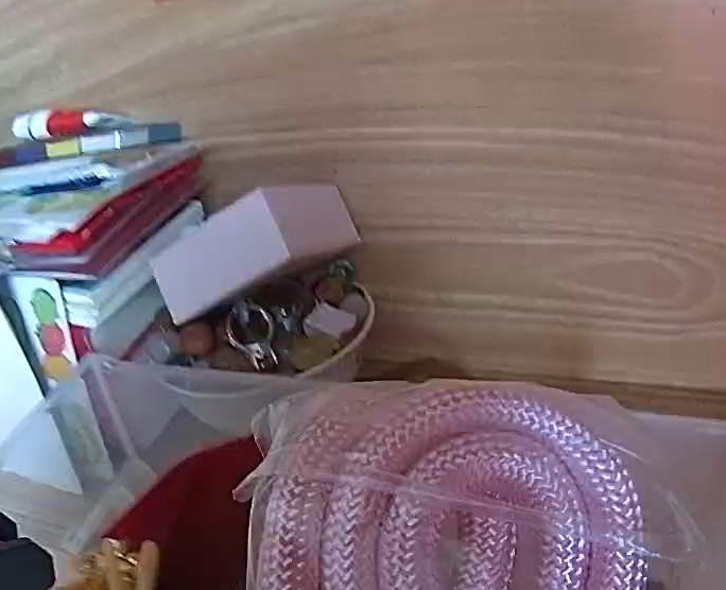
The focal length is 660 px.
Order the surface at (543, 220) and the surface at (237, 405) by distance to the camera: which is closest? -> Between the surface at (543, 220) and the surface at (237, 405), the one that comes first in depth is the surface at (237, 405).
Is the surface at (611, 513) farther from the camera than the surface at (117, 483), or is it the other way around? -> Of the surface at (611, 513) and the surface at (117, 483), the more distant from the viewpoint is the surface at (117, 483).
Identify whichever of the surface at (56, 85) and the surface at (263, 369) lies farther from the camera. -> When the surface at (56, 85) and the surface at (263, 369) are compared by camera distance, the farther is the surface at (56, 85).
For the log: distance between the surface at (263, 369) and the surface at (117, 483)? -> Measured point to point, the surface at (263, 369) and the surface at (117, 483) are 85 millimetres apart.
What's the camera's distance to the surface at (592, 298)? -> In camera coordinates, the surface at (592, 298) has a depth of 310 millimetres.
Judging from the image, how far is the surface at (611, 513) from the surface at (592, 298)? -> The Euclidean distance from the surface at (611, 513) to the surface at (592, 298) measures 230 millimetres.
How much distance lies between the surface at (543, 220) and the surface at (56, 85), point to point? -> The direct distance between the surface at (543, 220) and the surface at (56, 85) works out to 287 millimetres.
